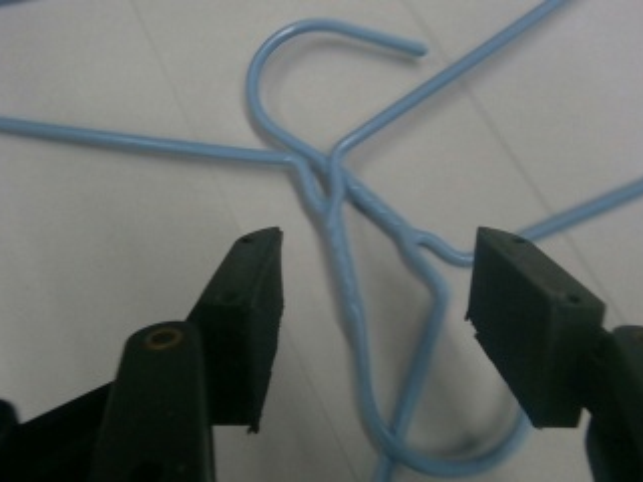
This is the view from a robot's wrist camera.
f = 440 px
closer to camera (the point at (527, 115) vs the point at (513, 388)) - The point at (513, 388)
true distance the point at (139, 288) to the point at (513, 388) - 11 cm
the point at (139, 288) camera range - 14 cm
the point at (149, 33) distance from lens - 16 cm
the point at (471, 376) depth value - 13 cm
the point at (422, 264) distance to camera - 14 cm
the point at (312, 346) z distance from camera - 13 cm
